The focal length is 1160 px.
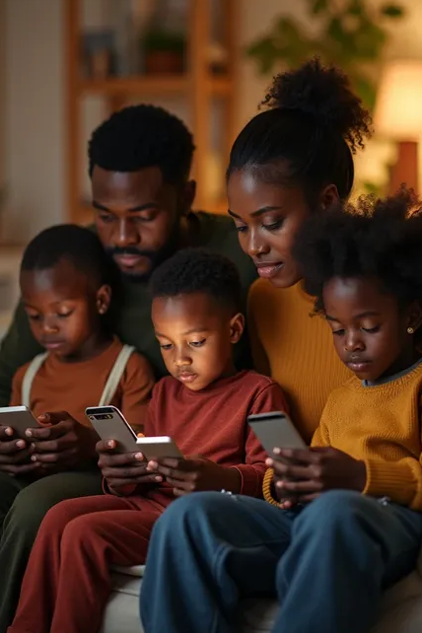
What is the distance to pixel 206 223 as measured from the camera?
8.57 feet

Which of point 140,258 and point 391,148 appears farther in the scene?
point 391,148

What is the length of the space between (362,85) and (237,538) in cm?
328

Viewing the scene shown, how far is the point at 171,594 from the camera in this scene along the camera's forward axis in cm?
179

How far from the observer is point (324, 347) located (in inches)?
89.6

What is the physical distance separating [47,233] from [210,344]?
549mm

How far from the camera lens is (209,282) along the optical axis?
2218mm

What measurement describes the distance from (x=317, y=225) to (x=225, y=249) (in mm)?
559

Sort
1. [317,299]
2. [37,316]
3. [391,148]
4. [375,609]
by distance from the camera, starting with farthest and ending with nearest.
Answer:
[391,148]
[37,316]
[317,299]
[375,609]

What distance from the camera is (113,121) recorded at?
2571mm

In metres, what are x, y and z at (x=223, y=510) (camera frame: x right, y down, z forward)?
(0.02, 0.31, 1.86)

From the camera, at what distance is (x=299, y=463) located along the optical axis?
183cm

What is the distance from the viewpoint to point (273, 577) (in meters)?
1.89

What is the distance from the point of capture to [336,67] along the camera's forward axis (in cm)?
241

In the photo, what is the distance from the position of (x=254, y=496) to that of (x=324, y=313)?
0.35 m

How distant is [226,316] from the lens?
7.28 ft

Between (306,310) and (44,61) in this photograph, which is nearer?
(306,310)

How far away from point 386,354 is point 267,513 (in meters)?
0.33

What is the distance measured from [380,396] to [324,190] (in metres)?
0.46

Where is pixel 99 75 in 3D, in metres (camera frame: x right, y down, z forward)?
(-0.50, -1.08, 5.20)

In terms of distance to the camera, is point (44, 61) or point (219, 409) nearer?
point (219, 409)

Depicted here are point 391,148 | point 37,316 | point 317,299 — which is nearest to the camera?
point 317,299

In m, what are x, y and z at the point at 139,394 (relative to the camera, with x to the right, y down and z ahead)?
(-0.15, 0.16, 2.38)
